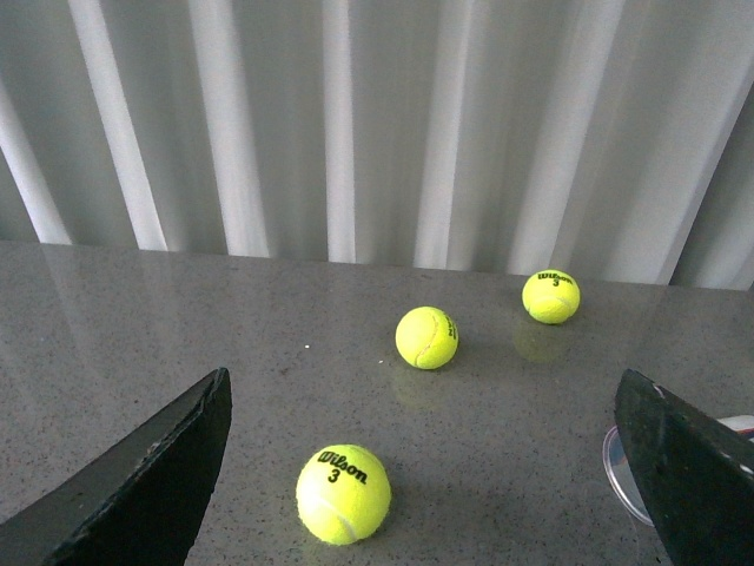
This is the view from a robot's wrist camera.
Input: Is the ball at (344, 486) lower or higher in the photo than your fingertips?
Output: lower
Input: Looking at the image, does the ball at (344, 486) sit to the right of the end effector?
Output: no
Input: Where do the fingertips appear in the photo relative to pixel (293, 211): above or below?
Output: below
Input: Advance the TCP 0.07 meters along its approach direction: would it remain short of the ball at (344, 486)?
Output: yes
